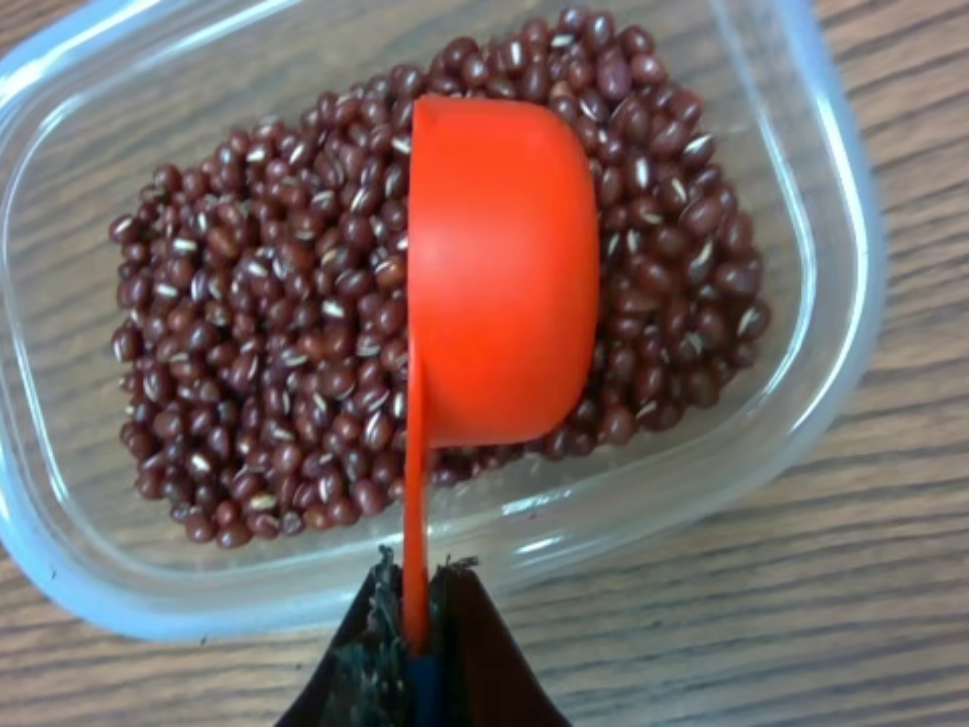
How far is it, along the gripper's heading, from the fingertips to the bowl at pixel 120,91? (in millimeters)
Around 143 millimeters to go.
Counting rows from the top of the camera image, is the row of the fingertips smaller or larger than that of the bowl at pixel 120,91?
The row number is larger for the fingertips.
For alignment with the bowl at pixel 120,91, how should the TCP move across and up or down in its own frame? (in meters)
Shift 0.099 meters left and 0.063 meters up.
